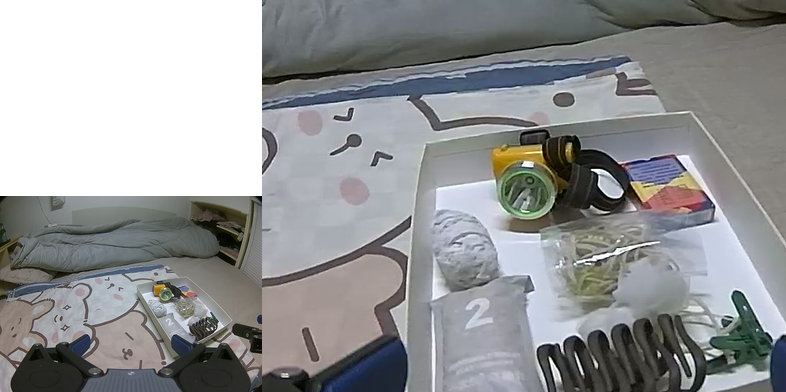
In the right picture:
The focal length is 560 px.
Operator: Please work out how wide the grey wad at [465, 248] is. I need it in centimeters.
Robot: Just about 4.7 cm.
